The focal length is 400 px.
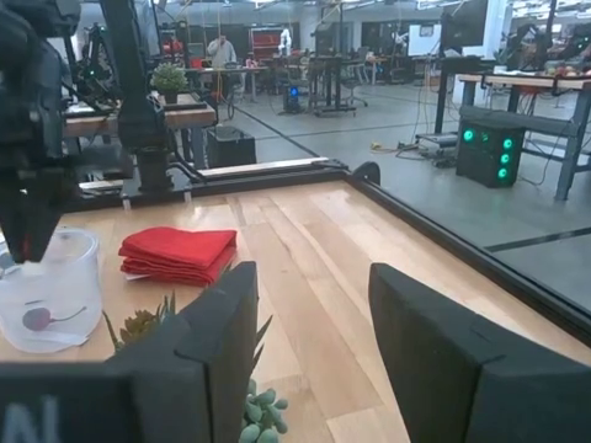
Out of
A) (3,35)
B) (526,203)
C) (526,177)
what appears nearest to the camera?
(3,35)

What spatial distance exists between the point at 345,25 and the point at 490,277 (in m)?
4.71

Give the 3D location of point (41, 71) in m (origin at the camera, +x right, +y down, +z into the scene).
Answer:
(-0.228, -0.134, 0.345)

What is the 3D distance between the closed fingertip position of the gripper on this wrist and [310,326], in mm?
304

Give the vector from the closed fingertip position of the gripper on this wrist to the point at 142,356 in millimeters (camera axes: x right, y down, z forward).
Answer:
(-29, 2, -51)

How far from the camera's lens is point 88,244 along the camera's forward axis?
390 millimetres

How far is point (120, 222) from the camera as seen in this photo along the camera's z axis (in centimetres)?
66.7

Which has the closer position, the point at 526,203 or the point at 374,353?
the point at 374,353

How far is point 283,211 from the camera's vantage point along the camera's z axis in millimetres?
702

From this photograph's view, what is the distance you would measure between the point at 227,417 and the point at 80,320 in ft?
1.19

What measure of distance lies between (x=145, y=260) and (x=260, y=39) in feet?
15.05

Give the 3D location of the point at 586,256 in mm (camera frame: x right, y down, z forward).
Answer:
(1672, 202, 2336)

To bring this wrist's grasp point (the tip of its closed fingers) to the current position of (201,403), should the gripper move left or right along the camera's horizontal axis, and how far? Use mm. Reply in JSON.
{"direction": "left", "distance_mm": 20}

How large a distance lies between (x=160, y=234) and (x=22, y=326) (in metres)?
0.20

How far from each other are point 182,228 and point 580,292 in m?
2.12

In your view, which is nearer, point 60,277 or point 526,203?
point 60,277

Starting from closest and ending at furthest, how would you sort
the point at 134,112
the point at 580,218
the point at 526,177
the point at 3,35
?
1. the point at 3,35
2. the point at 134,112
3. the point at 580,218
4. the point at 526,177

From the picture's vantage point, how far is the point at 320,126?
465.0cm

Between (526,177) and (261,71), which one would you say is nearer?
(526,177)

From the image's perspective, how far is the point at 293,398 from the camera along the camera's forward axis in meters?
0.32

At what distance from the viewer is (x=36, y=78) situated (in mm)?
341

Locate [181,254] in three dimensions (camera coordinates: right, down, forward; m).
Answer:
(-0.139, 0.040, 0.480)

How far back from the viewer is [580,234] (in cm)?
260.7

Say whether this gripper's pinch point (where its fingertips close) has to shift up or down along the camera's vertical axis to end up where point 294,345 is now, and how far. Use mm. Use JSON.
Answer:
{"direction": "down", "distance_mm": 98}

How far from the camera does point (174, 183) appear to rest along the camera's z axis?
2.541 ft

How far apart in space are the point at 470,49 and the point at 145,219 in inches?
142.31

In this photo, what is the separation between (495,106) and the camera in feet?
12.28
